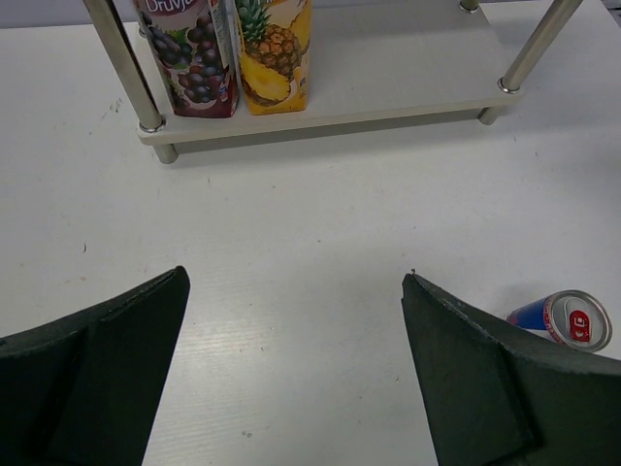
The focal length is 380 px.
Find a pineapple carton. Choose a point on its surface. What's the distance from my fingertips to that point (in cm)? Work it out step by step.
Where the fingertips would meet: pixel (293, 280), depth ≈ 14.9 cm
Pineapple carton: pixel (273, 26), depth ≈ 34.3 cm
Ahead = object depth − fingertip depth = 34.3 − 14.9 = 19.4 cm
Right of the fingertips ≈ -2.7 cm
Down from the fingertips ≈ -20.8 cm
Distance = √(ahead² + right² + down²) = √(19.4² + (-2.7)² + (-20.8)²) = 28.6 cm
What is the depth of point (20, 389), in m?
0.064
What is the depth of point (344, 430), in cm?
38.0
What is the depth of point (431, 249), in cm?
46.7
